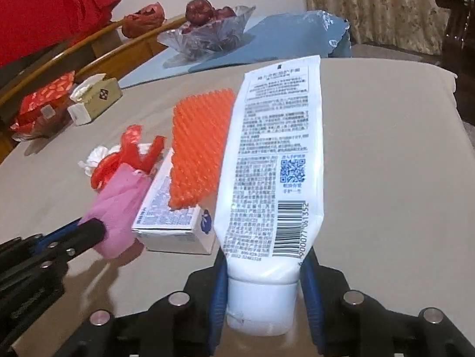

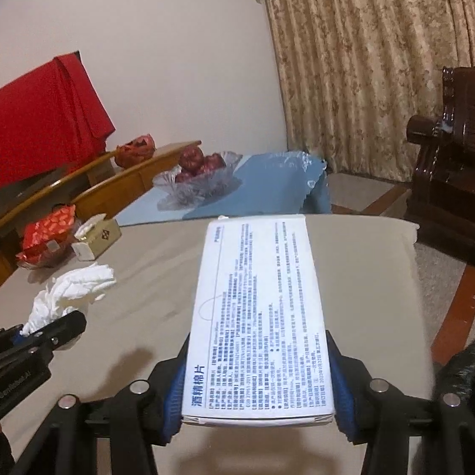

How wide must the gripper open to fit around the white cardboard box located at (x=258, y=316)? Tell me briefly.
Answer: roughly 55 mm
